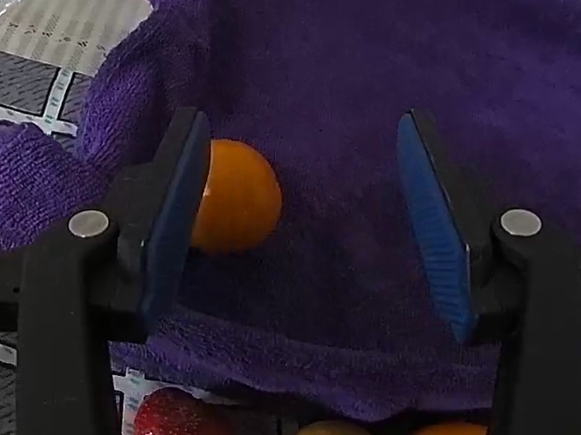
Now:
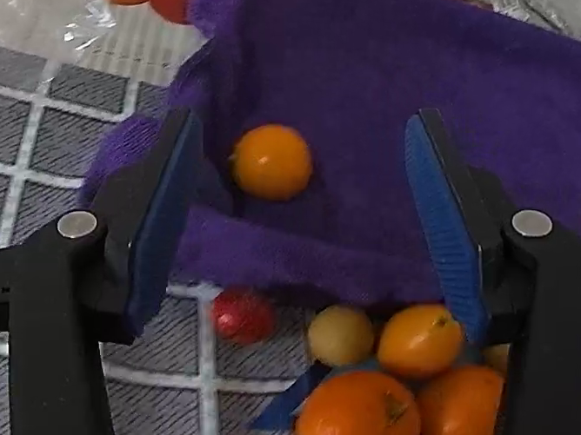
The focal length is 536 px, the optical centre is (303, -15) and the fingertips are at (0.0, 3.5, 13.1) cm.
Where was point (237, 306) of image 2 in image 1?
[171, 421]
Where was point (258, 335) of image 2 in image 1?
out of view
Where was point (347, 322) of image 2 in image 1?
out of view
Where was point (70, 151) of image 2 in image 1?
out of view
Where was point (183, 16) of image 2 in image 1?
out of view
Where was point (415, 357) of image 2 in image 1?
out of view
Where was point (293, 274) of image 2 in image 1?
[268, 351]
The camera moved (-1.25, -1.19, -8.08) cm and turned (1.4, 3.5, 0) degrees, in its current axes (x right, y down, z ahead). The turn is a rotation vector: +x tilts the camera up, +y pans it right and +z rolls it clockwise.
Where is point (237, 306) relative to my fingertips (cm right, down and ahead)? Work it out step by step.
In image 1: (171, 421)
Lens distortion: too large to triangulate
Estimated depth ≈ 16.7 cm
Right of the camera ≈ -2.4 cm
Down from the camera ≈ 11.6 cm
From the fingertips = (right, down, depth) - fingertips = (-2.4, 11.6, 16.7) - (0.0, 3.5, 13.1) = (-2.4, 8.1, 3.6) cm
If I closed now, would that point be between the fingertips? no
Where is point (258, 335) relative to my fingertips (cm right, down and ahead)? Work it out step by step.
In image 1: out of view, so can't triangulate
Estimated depth ≈ 16.3 cm
Right of the camera ≈ -1.6 cm
Down from the camera ≈ 12.7 cm
From the fingertips = (right, down, depth) - fingertips = (-1.6, 12.7, 16.3) - (0.0, 3.5, 13.1) = (-1.6, 9.2, 3.2) cm
If I closed now, would that point be between the fingertips? no
